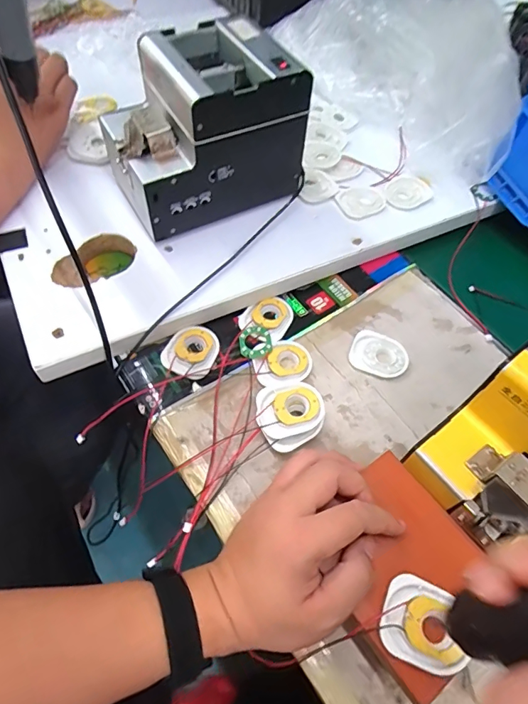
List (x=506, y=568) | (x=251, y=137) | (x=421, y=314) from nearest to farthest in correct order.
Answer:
(x=506, y=568) → (x=251, y=137) → (x=421, y=314)

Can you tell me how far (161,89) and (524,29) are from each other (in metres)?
0.636

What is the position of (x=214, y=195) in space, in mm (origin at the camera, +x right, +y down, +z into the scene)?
(-52, -166, 478)

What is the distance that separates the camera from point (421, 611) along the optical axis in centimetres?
30.2

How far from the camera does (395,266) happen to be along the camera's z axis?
53.3 cm

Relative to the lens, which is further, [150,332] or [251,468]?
[150,332]

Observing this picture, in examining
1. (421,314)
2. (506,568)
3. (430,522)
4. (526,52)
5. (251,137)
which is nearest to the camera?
(506,568)

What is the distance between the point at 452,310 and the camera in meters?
0.497

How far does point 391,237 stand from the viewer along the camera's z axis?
0.521 m

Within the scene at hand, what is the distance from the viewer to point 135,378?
439 mm

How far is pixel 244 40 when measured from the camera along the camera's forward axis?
44.3 centimetres

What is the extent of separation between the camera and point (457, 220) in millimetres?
549

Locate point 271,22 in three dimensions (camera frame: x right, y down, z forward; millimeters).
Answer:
(12, -529, 727)

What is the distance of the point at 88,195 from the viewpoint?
572 millimetres

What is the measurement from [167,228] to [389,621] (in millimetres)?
400

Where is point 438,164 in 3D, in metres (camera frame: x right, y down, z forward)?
(0.210, -0.226, 0.549)

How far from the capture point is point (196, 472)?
0.394 meters

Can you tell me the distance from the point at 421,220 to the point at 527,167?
13.3 centimetres

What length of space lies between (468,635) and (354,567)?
9.9 centimetres

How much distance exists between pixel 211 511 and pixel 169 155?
13.35 inches

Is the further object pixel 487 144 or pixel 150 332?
pixel 487 144

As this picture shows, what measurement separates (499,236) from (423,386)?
10.40 inches

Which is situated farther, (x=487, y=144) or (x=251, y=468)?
(x=487, y=144)
